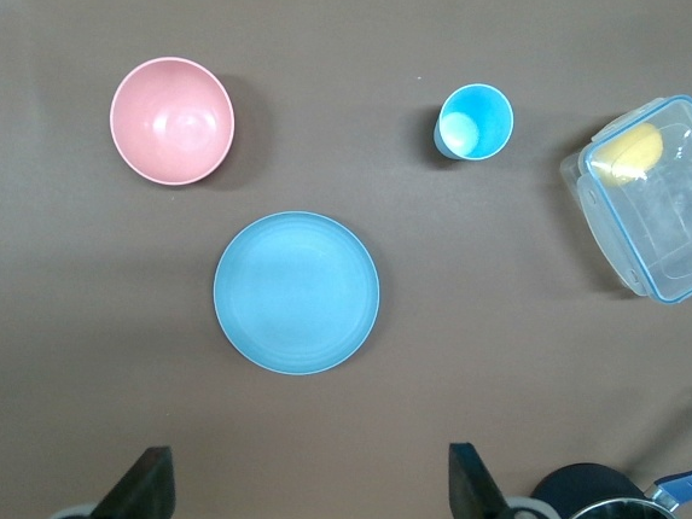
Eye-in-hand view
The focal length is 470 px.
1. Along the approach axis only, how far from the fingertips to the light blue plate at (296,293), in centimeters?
Looking down the gripper's axis, the fingertips are behind the light blue plate at (296,293) by 42.1cm.
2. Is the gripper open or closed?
The gripper appears to be open, as its two dark fingers are spread well apart.
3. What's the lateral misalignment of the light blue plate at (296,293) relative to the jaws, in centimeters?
The lateral offset of the light blue plate at (296,293) from the gripper fingertips is 4.3cm left.
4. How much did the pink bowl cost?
The price of the pink bowl cannot be determined from the photo.
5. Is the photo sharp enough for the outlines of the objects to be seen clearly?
Yes, the outlines of the objects are clearly visible.
